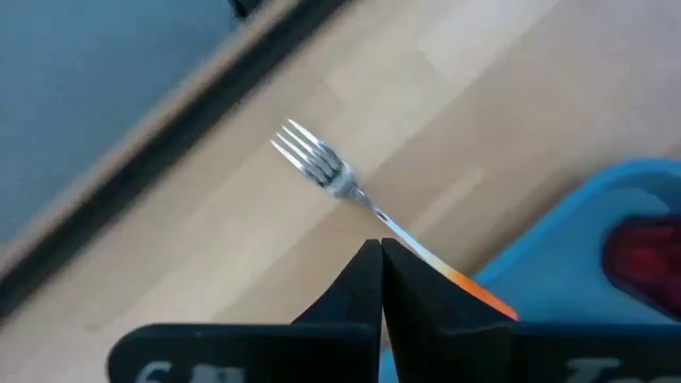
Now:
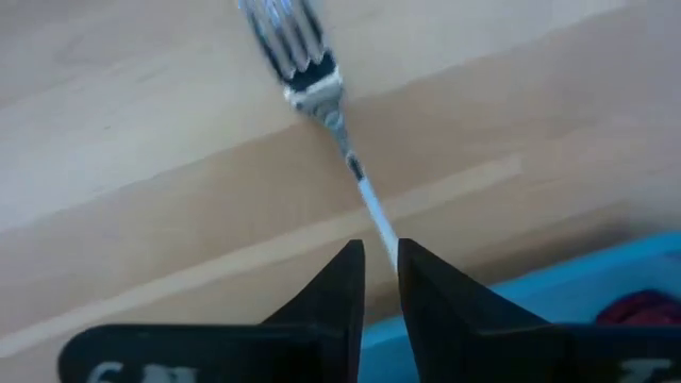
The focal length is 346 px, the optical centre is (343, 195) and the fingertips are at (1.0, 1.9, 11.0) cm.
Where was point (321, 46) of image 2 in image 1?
[337, 159]
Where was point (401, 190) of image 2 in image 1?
[416, 217]
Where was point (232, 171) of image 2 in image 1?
[312, 246]
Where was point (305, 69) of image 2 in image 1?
[332, 174]
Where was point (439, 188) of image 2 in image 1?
[438, 205]
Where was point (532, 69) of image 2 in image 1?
[458, 117]
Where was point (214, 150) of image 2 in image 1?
[298, 238]
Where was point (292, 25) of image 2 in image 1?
[317, 155]
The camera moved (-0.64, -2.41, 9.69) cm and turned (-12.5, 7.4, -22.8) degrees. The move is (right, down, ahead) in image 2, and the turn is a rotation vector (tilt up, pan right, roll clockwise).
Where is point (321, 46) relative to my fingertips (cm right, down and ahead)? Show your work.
In image 1: (337, 159)
Lens distortion: small, but there's too little parallax to triangulate reliably
Depth by eye ≈ 14.1 cm
Right of the camera = (x - centre x) * depth / focal length = (321 - 343) * 14.1 / 346 = -0.9 cm
Down from the camera = (y - centre y) * depth / focal length = (46 - 195) * 14.1 / 346 = -6.1 cm
From the fingertips = (right, down, depth) - fingertips = (-0.9, -6.1, 14.1) - (1.0, 1.9, 11.0) = (-1.9, -8.0, 3.1) cm
Would closing now pinch that exact spot? no
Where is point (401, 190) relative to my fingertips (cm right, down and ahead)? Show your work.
In image 1: (416, 217)
Lens distortion: small
With the camera's turn undone = (416, 217) rotated by (12.5, -7.4, 22.8) degrees = (372, 161)
Disparity in x = 372 - 401 = -29 px
Pixels from centre = 372 - 343 = 29 px
Depth = (focal length * move right - pixels from centre * move ahead) / disparity = (346 * (-0.64) - 29 * 9.69) / (-29) = (-221.44 - 281.01) / (-29) = -502.45 / (-29) = 17.3 cm
Right of the camera = (x - centre x) * depth / focal length = (401 - 343) * 17.3 / 346 = 2.9 cm
Down from the camera = (y - centre y) * depth / focal length = (190 - 195) * 17.3 / 346 = -0.2 cm
From the fingertips = (right, down, depth) - fingertips = (2.9, -0.2, 17.3) - (1.0, 1.9, 11.0) = (1.9, -2.1, 6.3) cm
Would closing now pinch that exact spot? no
